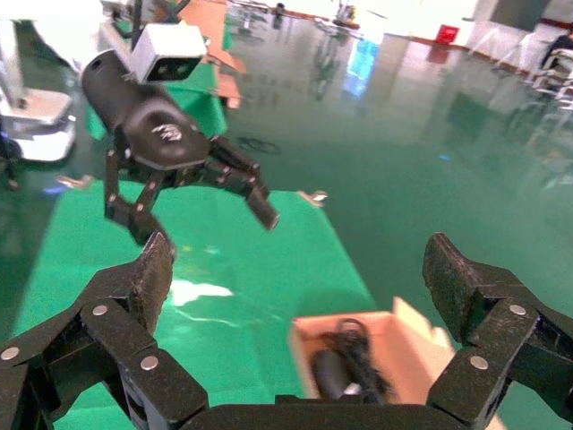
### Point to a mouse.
(327, 372)

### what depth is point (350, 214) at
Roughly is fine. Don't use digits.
eighty-one inches

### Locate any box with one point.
(417, 345)

